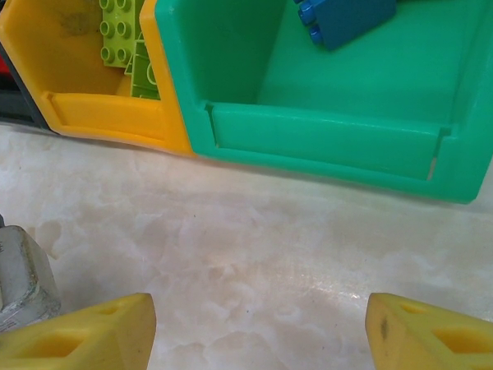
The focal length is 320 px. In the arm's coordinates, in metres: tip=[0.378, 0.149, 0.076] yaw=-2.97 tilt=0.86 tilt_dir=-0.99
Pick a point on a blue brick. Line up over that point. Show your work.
Blue brick: pixel (338, 15)
Spot straight below the gripper: (319, 304)
Offset right in the picture: about 0.026 m
Offset up in the picture: about 0.134 m
Picture right, in the arm's axes = (cos(yaw), sin(yaw)) = (cos(-2.97), sin(-2.97)) = (-0.985, -0.171)
Picture up, in the arm's axes = (-sin(yaw), cos(yaw)) = (0.171, -0.985)
Move = offset right * picture right + offset up * picture up = 0.026 * (-0.985, -0.171) + 0.134 * (0.171, -0.985) = (-0.003, -0.136) m
Target = tip + move = (0.378, 0.149) + (-0.003, -0.136) = (0.375, 0.013) m
Distance to move = sqrt((-0.003)^2 + (-0.136)^2) = 0.136 m
Lined up before moving (within 0.02 m)? 0.136 >= 0.02, so no
